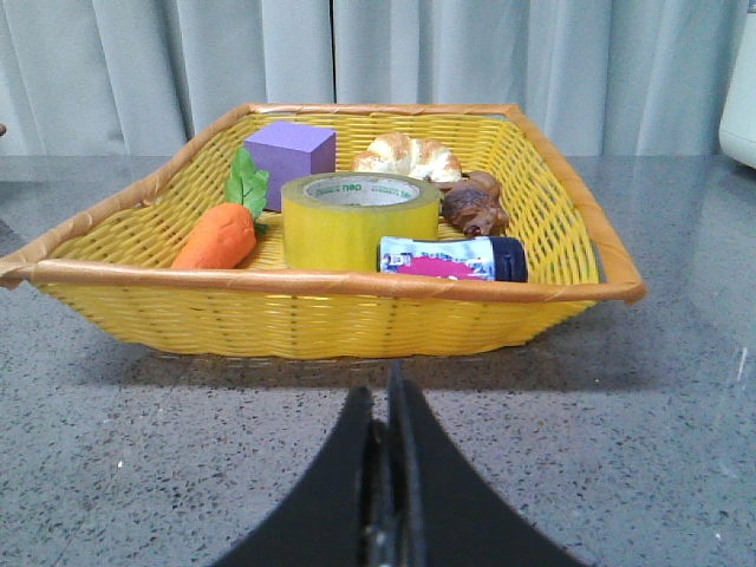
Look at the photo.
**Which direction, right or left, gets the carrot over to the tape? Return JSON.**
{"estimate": "right"}

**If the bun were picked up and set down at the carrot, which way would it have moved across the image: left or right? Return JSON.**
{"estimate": "left"}

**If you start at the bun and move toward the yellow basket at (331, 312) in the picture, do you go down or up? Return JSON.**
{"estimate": "down"}

